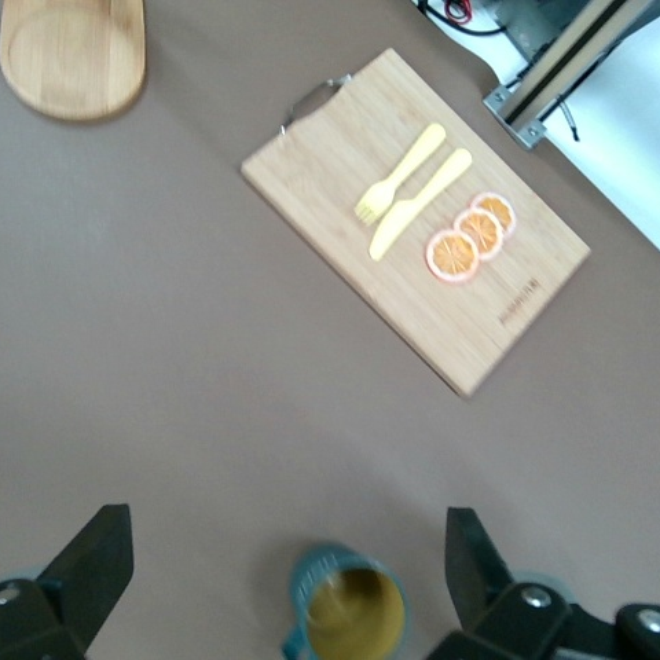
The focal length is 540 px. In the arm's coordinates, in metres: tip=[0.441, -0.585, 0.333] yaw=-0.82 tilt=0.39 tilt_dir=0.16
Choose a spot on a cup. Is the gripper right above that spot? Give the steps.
Cup: pixel (359, 618)
Where the gripper would land: (231, 488)
Gap right in the image: about 0.106 m
Gap up in the image: about -0.107 m
Image right, in the arm's axes = (cos(yaw), sin(yaw)) = (cos(-0.82), sin(-0.82)) = (0.682, -0.731)
Image up, in the arm's axes = (-sin(yaw), cos(yaw)) = (0.731, 0.682)
Move = gap right * image right + gap up * image up = 0.106 * (0.682, -0.731) + (-0.107) * (0.731, 0.682) = (-0.006, -0.150) m
New position = tip + move = (0.441, -0.585) + (-0.006, -0.150) = (0.435, -0.735) m
Length of the move = sqrt((-0.006)^2 + (-0.150)^2) = 0.150 m
Lined up (within 0.02 m)? 0.150 >= 0.02, so no
